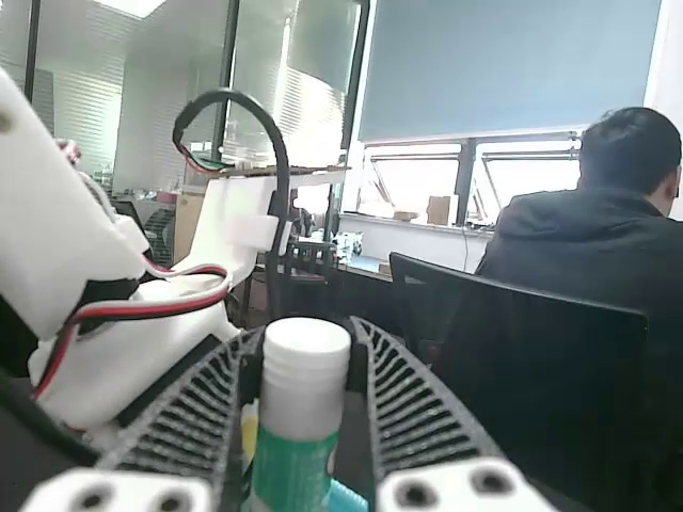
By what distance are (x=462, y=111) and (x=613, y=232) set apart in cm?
222.5

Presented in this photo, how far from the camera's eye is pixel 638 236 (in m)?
0.766

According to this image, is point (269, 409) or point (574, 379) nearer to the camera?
point (269, 409)

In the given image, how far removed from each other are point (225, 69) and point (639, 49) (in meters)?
2.312

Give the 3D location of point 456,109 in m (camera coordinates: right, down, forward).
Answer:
(0.718, -0.845, 2.880)

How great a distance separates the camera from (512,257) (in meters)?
0.881

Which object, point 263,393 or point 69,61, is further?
point 69,61

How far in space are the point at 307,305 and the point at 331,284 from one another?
154mm

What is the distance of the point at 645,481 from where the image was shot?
694mm

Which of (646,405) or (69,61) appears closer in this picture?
(646,405)

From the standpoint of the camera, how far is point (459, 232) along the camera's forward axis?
2.551m

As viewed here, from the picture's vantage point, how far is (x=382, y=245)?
2938 millimetres

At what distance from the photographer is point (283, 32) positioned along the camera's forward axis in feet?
10.910

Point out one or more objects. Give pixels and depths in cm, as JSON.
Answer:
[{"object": "glue stick", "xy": [302, 405], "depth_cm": 11.9}]

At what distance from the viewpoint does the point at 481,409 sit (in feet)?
2.494

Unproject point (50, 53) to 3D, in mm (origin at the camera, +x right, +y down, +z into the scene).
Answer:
(-1571, -1091, 2673)

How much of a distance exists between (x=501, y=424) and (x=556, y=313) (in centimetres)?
20.4

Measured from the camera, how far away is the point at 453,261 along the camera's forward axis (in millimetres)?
2568
